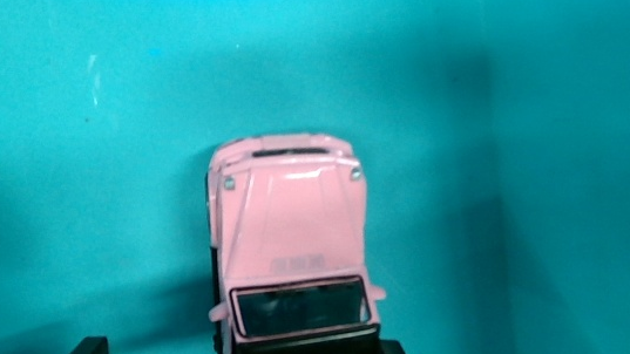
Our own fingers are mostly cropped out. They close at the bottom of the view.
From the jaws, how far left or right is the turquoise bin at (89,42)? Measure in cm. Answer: Left by 5.1 centimetres.
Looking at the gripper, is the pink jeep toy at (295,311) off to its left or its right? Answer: Right.
